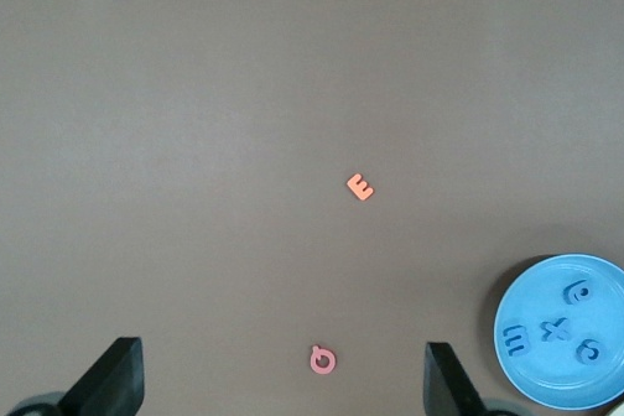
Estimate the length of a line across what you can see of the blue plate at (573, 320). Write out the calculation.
Physical size ~ 19.7 cm
Edges: (573, 254), (573, 409)
Size in the image = 409 - 254 = 155 px
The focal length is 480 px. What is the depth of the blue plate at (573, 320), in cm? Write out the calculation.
Depth = focal length * physical size / size in the image = 480 * 19.7 / 155 = 61.0 cm
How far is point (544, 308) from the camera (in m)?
0.617
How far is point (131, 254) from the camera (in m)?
0.633
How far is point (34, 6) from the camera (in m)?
0.628
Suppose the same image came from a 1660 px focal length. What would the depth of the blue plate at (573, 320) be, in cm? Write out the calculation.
Depth = focal length * physical size / size in the image = 1660 * 19.7 / 155 = 211.0 cm
